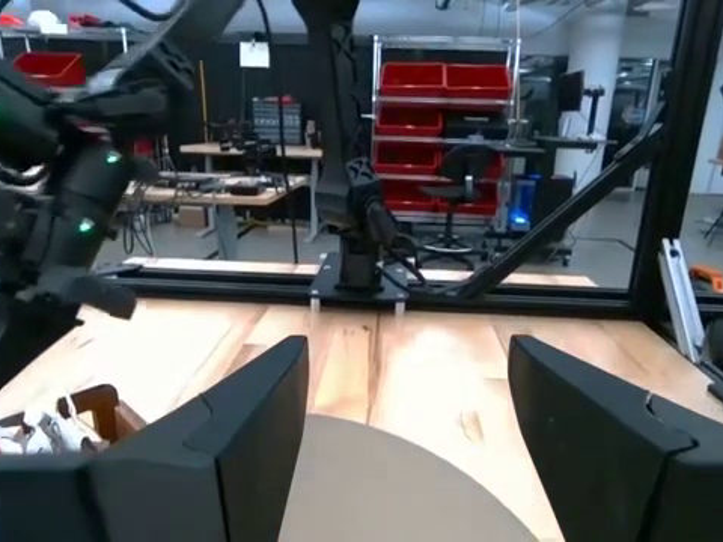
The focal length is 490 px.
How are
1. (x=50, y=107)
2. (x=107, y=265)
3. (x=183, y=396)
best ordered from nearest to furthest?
(x=50, y=107), (x=183, y=396), (x=107, y=265)

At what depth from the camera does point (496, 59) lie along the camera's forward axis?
3910 millimetres

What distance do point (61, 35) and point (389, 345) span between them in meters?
4.869

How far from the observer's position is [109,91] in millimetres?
371

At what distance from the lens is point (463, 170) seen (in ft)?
11.846

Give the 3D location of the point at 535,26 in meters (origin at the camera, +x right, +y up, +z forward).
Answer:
(1.504, 2.114, 4.182)

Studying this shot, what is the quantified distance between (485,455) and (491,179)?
3477 mm

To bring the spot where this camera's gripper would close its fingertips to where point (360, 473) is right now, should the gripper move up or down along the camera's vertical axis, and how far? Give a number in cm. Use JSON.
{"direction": "down", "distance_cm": 11.9}

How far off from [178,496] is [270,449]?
29 millimetres

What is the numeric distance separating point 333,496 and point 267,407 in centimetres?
26.6

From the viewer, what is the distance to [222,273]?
708 mm

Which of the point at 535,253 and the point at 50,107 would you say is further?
the point at 535,253

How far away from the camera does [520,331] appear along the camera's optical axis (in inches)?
22.41

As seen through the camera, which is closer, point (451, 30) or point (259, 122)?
point (259, 122)

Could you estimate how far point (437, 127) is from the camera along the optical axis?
382.2 cm

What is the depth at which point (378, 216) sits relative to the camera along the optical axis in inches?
23.32

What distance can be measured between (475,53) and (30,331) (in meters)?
4.130

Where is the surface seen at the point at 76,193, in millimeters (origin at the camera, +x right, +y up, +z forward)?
(-212, 58, 363)

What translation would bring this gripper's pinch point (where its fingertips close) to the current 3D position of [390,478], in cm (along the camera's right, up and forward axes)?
(0.9, -12.0, 21.8)

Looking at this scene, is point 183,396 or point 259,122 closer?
point 183,396

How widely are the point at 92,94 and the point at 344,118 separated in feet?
0.867

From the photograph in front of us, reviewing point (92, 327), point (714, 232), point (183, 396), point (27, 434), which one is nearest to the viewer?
point (27, 434)

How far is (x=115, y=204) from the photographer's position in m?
0.388

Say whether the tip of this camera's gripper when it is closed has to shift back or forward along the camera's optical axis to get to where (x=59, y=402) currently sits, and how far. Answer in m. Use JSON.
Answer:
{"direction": "forward", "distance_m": 0.156}

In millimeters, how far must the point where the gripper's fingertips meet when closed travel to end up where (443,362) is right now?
397

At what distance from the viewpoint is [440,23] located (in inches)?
170.00

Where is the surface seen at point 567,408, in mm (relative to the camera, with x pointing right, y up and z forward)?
(34, -23, 79)
